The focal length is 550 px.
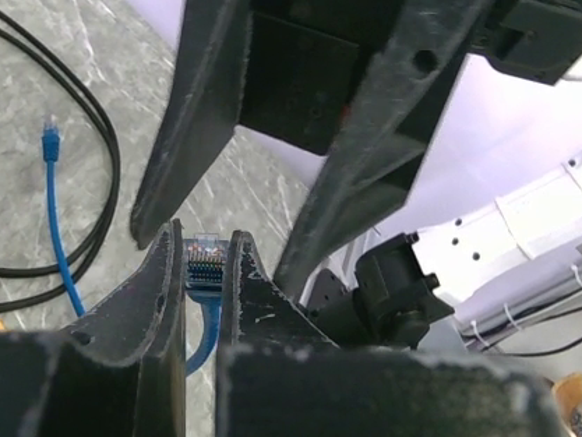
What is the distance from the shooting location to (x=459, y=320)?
85.5 cm

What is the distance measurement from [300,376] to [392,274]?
1.636ft

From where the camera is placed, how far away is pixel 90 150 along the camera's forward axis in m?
0.503

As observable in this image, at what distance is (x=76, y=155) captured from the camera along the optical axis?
0.485 m

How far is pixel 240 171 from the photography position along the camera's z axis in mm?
682

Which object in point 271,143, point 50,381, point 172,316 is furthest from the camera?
point 271,143

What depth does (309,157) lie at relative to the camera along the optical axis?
81.3 cm

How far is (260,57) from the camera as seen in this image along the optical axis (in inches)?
7.56

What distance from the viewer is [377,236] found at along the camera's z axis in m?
0.860

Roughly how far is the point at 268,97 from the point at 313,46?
29 mm

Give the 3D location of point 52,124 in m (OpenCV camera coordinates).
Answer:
(-0.222, -0.087, 0.484)

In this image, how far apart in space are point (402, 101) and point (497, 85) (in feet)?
2.052

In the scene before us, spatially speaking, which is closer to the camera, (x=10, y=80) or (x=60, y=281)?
(x=60, y=281)

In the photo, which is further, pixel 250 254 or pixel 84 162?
pixel 84 162

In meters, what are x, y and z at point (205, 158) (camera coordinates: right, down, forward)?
(-0.029, -0.021, 0.185)

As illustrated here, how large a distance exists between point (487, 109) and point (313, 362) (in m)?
0.760

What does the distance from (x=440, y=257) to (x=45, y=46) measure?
0.442m

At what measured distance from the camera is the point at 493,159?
765 millimetres

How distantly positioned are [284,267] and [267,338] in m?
0.073

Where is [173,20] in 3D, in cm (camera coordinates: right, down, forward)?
(-17.0, -28.9, 76.4)

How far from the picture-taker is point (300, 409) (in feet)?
0.105

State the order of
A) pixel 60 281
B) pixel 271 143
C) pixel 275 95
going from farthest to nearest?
pixel 271 143, pixel 60 281, pixel 275 95

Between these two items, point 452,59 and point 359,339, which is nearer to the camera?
point 452,59
